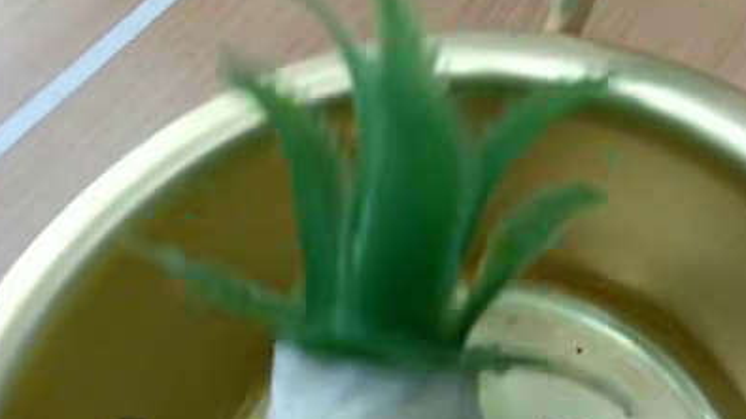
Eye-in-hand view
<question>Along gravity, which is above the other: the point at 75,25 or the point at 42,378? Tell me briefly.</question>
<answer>The one that's higher is the point at 42,378.</answer>
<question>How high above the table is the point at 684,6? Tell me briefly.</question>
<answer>Relative to the table, the height of the point at 684,6 is 0.0 centimeters.</answer>
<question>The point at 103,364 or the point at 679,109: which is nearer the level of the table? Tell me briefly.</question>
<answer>The one that's lower is the point at 103,364.</answer>
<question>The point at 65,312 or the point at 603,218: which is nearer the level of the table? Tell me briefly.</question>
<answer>Of the point at 65,312 and the point at 603,218, the point at 603,218 is lower.</answer>
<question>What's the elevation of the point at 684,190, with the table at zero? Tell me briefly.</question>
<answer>Measured up from the table, the point at 684,190 is at 5.9 centimeters.</answer>
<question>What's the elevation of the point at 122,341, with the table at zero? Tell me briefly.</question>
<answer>The point at 122,341 is 5.3 centimeters above the table.</answer>
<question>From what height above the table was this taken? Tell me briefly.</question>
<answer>The lens's height over the table is 17.4 centimeters.</answer>
